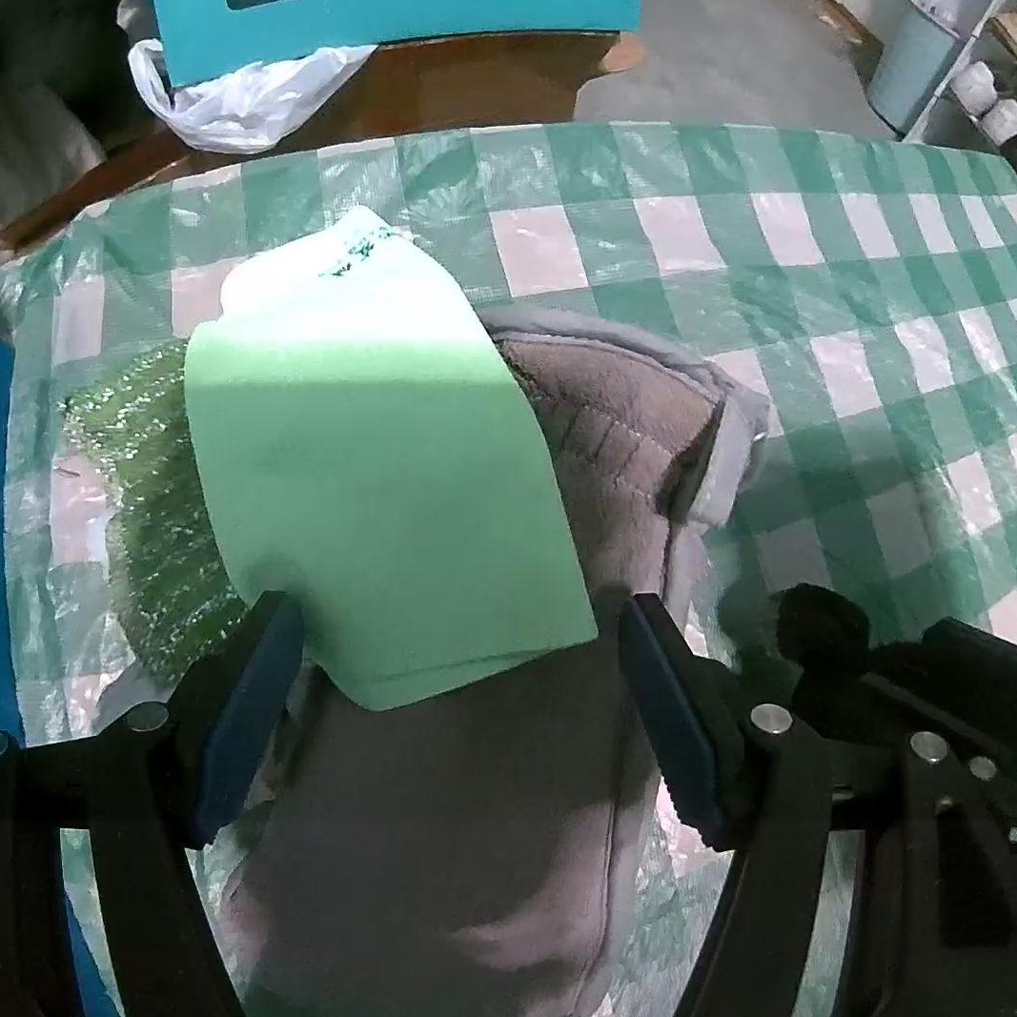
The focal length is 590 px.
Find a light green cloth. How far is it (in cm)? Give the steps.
Location: (373, 457)
Endpoints: (211, 518), (527, 404)
Span in the image = sqrt((527 - 211)^2 + (518 - 404)^2) = 336 px
True span ≈ 6.9 cm
Depth = focal length * true span / span in the image = 590 * 6.9 / 336 = 12.1 cm
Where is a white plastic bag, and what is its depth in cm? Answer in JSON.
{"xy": [240, 112], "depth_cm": 31.8}
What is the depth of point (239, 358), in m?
0.122
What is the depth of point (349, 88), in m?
0.362
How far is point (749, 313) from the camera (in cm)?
20.8
